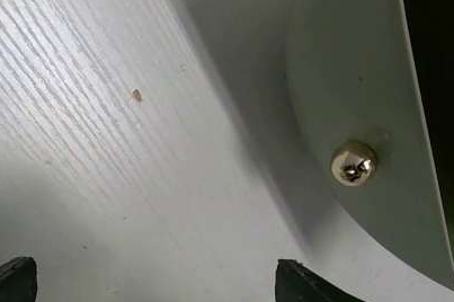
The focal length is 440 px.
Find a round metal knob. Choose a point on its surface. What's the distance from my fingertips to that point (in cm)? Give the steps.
Where the fingertips would meet: at (153, 268), depth ≈ 14.9 cm
Round metal knob: at (354, 163), depth ≈ 22.3 cm
Forward = object depth - fingertip depth = 22.3 - 14.9 = 7.4 cm
Right of the fingertips ≈ 9.9 cm
Down from the fingertips ≈ -4.4 cm
Distance = √(forward² + right² + down²) = √(7.4² + 9.9² + (-4.4)²) = 13.1 cm
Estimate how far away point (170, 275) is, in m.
0.261
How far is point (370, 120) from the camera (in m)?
0.207
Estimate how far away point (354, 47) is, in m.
0.185
